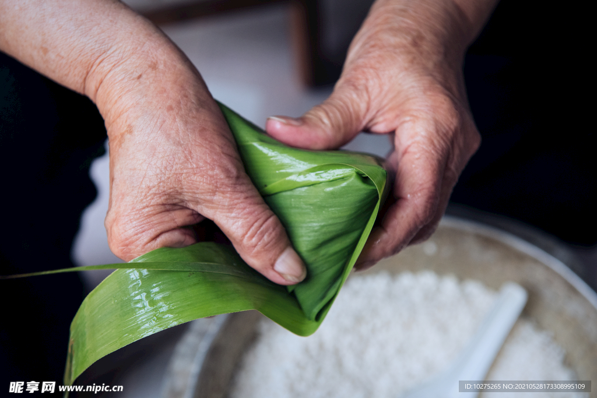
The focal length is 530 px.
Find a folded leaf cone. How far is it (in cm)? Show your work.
Position in the image: (222, 276)
Edges: (69, 352), (384, 171)
Size in pixels = sqrt((384 - 69)^2 + (352 - 171)^2) = 363 px
Physical size: about 16.0 cm
Depth = focal length * physical size / size in pixels = 530 * 16.0 / 363 = 23.4 cm
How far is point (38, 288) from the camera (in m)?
0.303
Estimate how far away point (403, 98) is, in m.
0.284
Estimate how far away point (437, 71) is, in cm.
29.4
